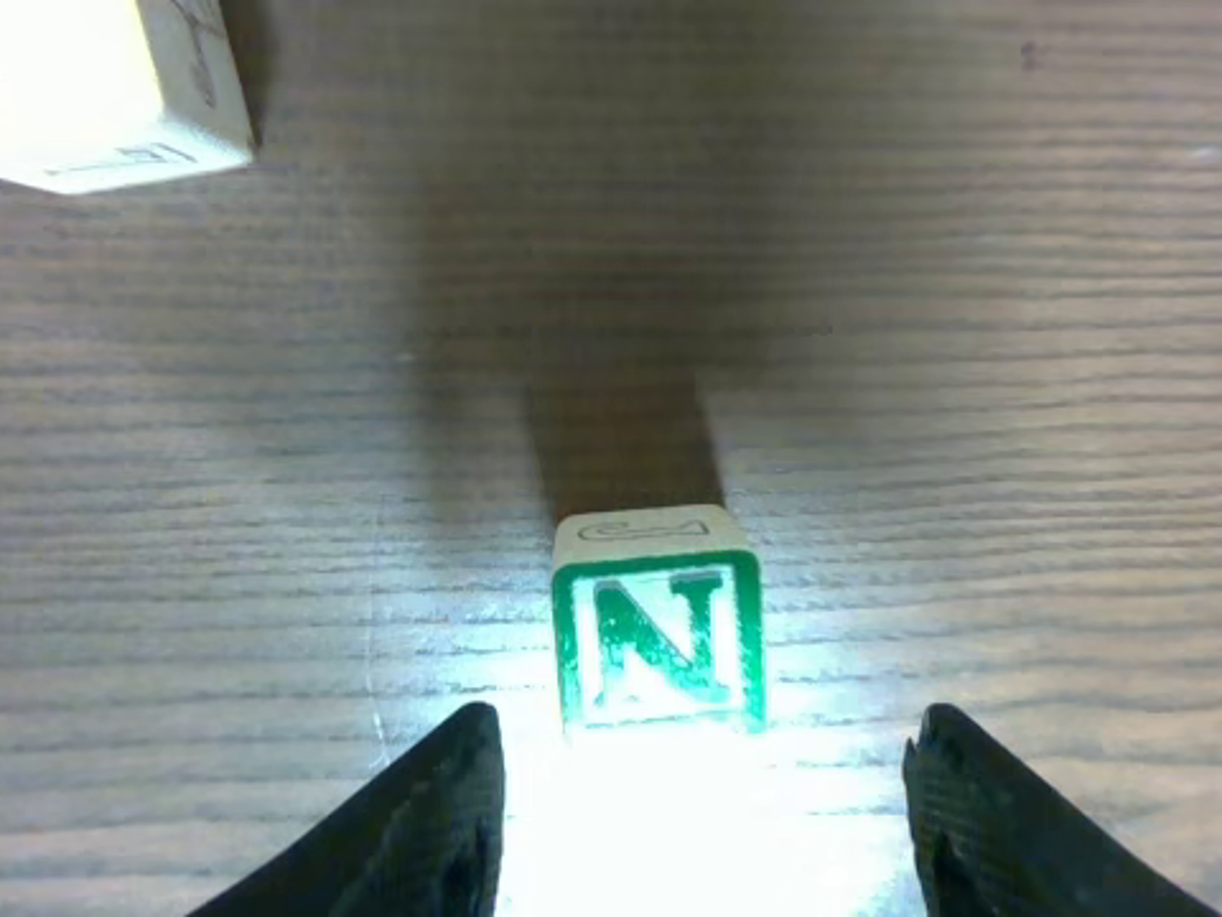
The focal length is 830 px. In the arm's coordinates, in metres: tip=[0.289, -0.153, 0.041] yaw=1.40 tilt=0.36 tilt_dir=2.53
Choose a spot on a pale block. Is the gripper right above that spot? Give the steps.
Pale block: at (75, 103)
Where the gripper would land: (672, 684)
Error right in the image ≈ -0.071 m
Error up in the image ≈ 0.073 m
Image right, in the arm's axes = (cos(yaw), sin(yaw)) = (cos(1.40), sin(1.40)) = (0.170, 0.985)
Image up, in the arm's axes = (-sin(yaw), cos(yaw)) = (-0.985, 0.170)
Move = error right × image right + error up × image up = -0.071 × (0.170, 0.985) + 0.073 × (-0.985, 0.170) = (-0.084, -0.058) m
New position = tip + move = (0.289, -0.153) + (-0.084, -0.058) = (0.205, -0.211) m
Length of the move = √((-0.084)² + (-0.058)²) = 0.102 m
Lined up (within 0.02 m)? 0.102 ≥ 0.02, so no
